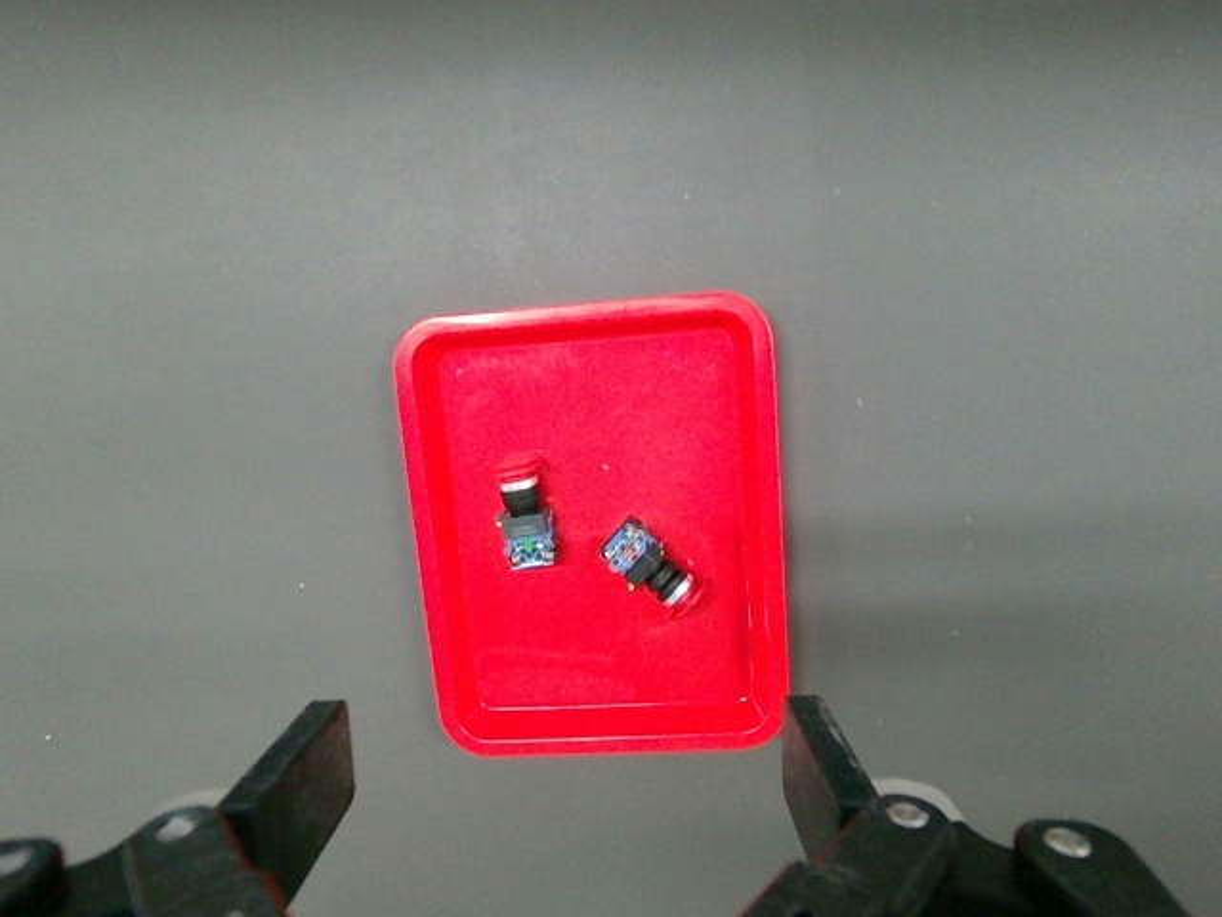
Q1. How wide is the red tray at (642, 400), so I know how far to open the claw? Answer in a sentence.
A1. To fit around the red tray at (642, 400), the fingers should spread 26.6 centimetres.

